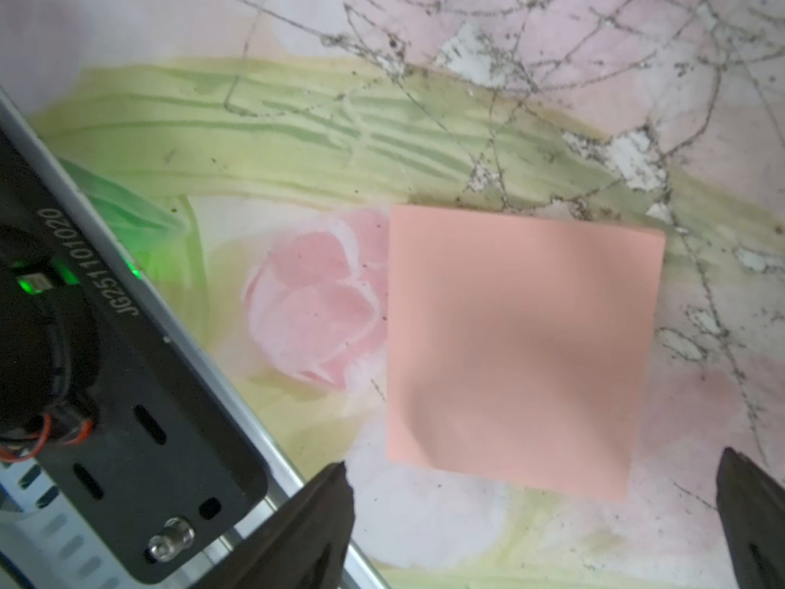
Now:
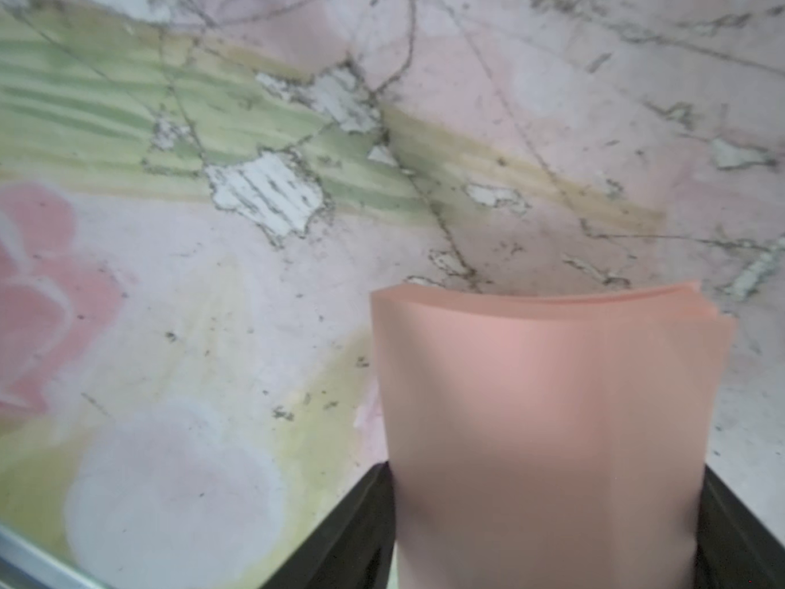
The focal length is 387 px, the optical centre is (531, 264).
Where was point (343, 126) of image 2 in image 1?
[629, 183]
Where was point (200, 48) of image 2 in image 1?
[522, 109]
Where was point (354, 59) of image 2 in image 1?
[652, 124]
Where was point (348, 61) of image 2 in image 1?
[646, 125]
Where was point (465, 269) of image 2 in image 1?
[719, 329]
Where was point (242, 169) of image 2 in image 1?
[533, 213]
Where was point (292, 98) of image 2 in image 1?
[589, 156]
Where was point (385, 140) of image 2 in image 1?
[665, 198]
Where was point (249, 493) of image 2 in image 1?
[476, 494]
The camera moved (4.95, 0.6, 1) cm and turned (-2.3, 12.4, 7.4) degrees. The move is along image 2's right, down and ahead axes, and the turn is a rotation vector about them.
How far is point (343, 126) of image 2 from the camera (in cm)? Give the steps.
Same point in image 1: (629, 183)
Lens distortion: small, but non-square pixels can throw off triangulation
Estimated depth ≈ 10.0 cm
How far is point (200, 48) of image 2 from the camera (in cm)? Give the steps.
Same point in image 1: (522, 109)
Lens distortion: small, but non-square pixels can throw off triangulation
Estimated depth ≈ 9.4 cm
